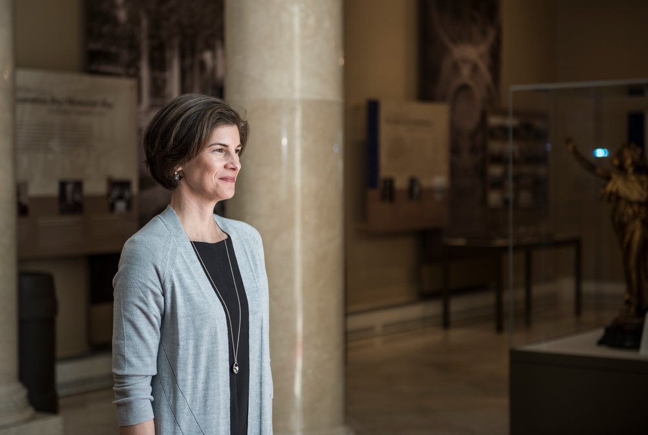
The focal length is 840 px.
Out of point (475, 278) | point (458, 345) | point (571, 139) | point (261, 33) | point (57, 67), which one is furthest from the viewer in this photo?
point (475, 278)

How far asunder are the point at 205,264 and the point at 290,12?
9.52 feet

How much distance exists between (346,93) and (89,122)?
349cm

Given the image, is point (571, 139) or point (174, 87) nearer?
point (571, 139)

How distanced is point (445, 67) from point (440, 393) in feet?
18.2

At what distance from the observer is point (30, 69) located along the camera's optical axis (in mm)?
7238

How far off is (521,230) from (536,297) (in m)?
0.56

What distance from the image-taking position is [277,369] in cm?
494

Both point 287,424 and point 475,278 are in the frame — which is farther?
point 475,278

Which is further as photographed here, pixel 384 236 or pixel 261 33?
pixel 384 236

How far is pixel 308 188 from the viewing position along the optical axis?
4965mm

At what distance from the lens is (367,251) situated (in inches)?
413

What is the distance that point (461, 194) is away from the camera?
11.7 meters

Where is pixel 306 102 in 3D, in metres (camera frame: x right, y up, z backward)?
(-0.11, 0.68, -4.94)

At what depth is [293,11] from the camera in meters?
4.89

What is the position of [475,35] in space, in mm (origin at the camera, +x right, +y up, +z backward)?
(2200, 2637, -12094)

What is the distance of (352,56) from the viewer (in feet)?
33.5

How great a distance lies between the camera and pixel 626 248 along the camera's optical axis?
5.59 metres

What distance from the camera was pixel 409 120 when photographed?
10828 mm

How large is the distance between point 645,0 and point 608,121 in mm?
7881

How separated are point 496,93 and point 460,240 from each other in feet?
9.10

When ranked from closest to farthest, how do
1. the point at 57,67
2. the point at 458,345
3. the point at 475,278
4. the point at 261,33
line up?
the point at 261,33
the point at 57,67
the point at 458,345
the point at 475,278

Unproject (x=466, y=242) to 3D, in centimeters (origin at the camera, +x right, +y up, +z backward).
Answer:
(187, -33, -1092)
